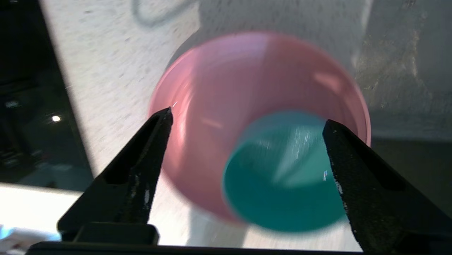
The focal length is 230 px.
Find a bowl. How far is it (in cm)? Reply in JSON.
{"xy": [282, 177], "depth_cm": 22.9}
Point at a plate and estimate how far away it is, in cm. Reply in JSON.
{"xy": [212, 106], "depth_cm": 21.4}
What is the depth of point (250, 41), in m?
0.17
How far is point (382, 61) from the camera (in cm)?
18.2
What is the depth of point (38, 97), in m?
0.24
